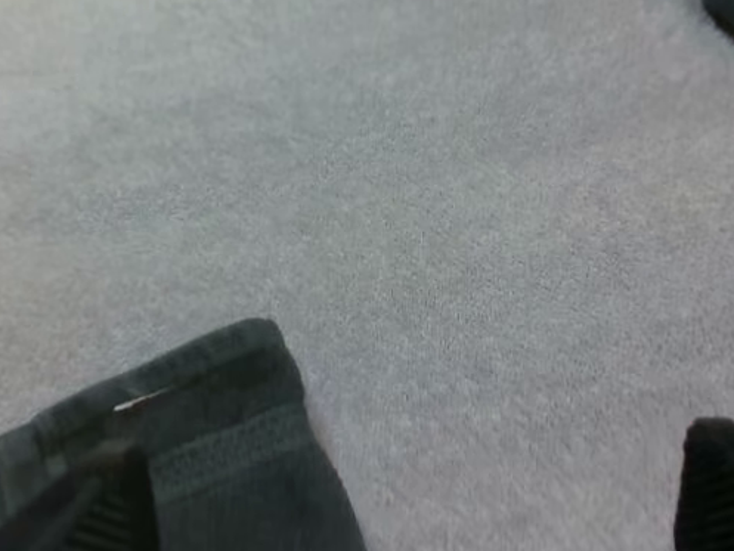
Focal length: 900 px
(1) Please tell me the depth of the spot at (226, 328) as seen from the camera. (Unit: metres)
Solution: Around 0.423 metres.
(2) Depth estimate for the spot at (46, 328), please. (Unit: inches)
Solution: I'd estimate 18.3 inches.
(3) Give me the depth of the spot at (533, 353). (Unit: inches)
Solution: 17.7 inches.
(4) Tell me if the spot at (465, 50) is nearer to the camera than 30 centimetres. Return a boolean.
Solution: False
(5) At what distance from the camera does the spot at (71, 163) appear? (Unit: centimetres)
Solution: Looks like 52.0 centimetres.
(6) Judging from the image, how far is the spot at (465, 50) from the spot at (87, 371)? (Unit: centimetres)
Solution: 29.2 centimetres
